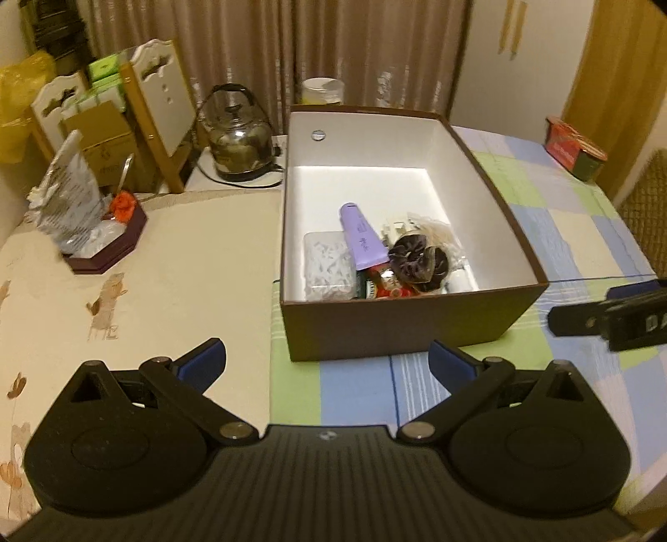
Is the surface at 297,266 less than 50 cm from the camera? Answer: Yes
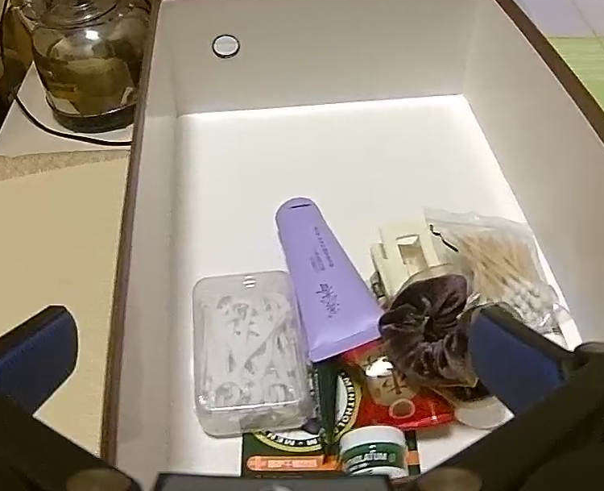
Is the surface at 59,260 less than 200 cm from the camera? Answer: Yes
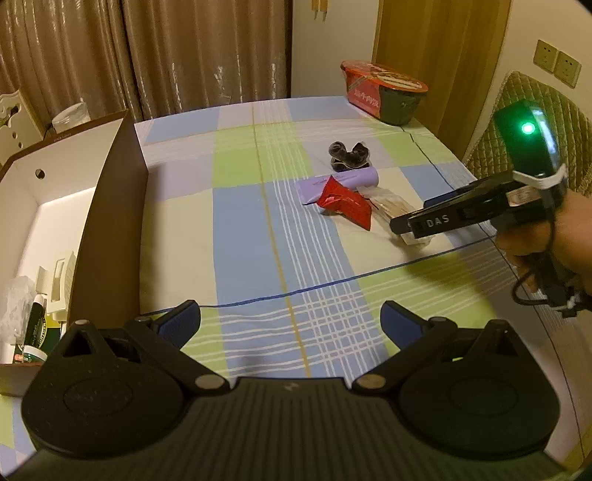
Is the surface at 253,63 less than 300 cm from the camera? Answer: Yes
